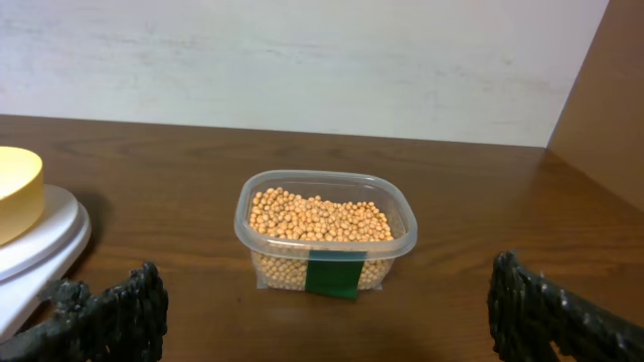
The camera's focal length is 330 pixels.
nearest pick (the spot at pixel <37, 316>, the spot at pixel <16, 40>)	spot at pixel <37, 316>
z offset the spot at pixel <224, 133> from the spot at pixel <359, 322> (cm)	30.5
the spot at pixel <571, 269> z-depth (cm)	37.2
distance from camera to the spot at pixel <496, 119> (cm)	66.1
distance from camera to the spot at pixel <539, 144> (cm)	70.1
